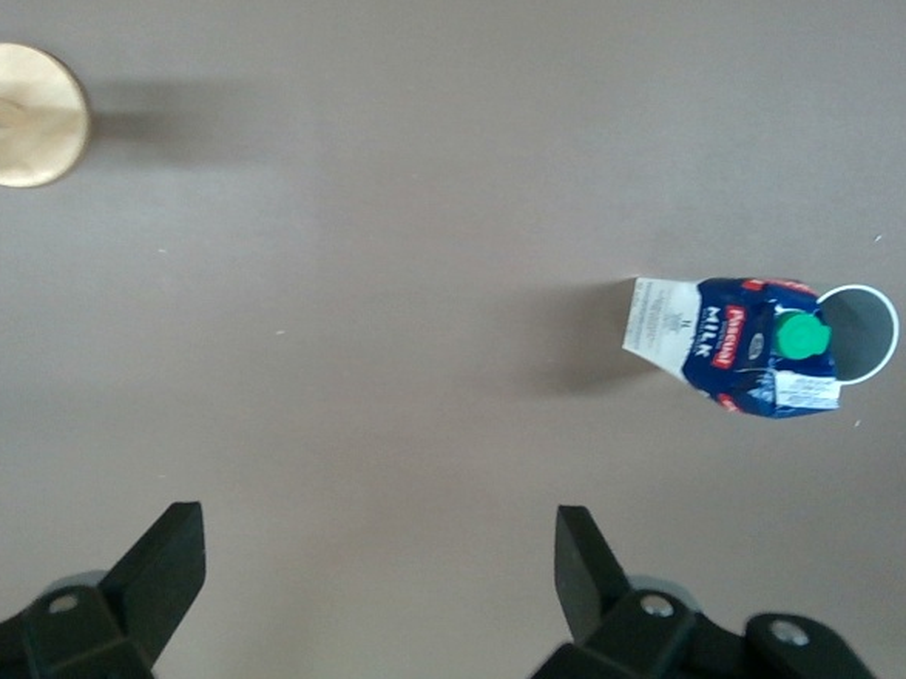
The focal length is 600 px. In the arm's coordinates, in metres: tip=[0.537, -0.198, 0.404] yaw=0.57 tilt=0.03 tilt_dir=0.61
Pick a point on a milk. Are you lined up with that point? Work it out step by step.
Milk: at (729, 343)
Where the gripper would land: (395, 343)
Error right in the picture ≈ 0.239 m
Error up in the picture ≈ 0.014 m
Picture right, in the arm's axes = (cos(yaw), sin(yaw)) = (cos(0.57), sin(0.57)) = (0.842, 0.540)
Picture up, in the arm's axes = (-sin(yaw), cos(yaw)) = (-0.540, 0.842)
Move = error right × picture right + error up × picture up = 0.239 × (0.842, 0.540) + 0.014 × (-0.540, 0.842) = (0.194, 0.141) m
Goal = tip + move = (0.537, -0.198) + (0.194, 0.141) = (0.731, -0.057) m
Distance to move = √(0.194² + 0.141²) = 0.240 m
Lined up (within 0.02 m)? 0.240 ≥ 0.02, so no
